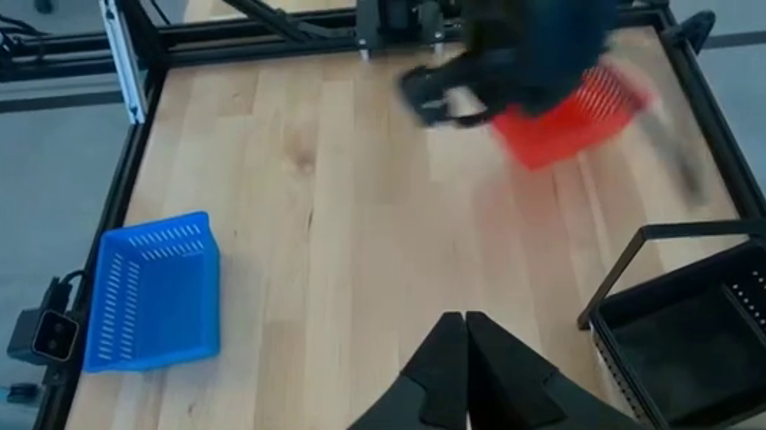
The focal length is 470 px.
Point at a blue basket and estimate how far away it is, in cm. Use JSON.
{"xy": [154, 314], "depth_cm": 49.4}
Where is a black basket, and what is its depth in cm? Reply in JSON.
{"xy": [719, 338], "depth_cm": 40.2}
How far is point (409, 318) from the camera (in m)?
0.48
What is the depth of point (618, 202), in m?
0.53
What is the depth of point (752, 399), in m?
0.36
